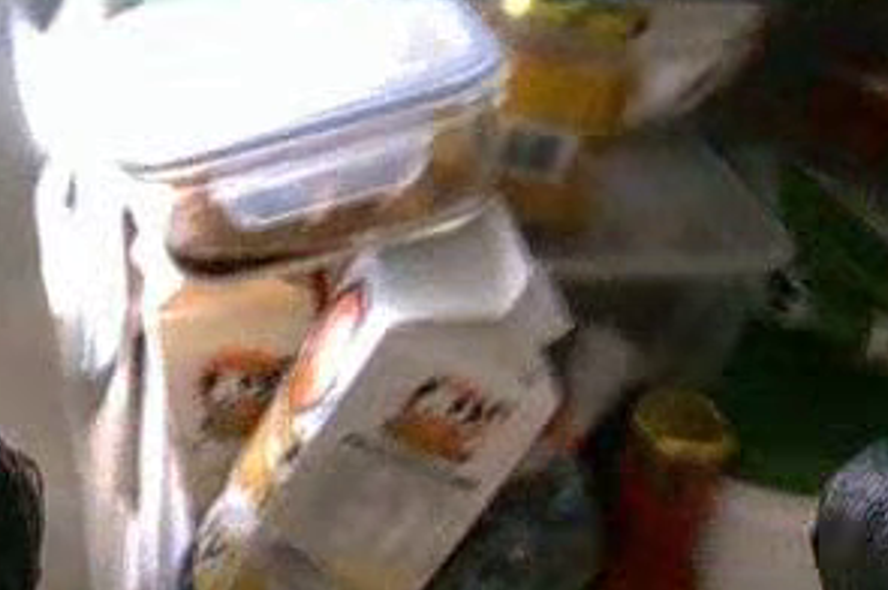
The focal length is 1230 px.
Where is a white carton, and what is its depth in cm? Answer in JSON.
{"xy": [413, 401], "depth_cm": 40.8}
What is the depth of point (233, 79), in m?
0.386
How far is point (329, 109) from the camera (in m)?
0.383
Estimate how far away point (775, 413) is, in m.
0.469
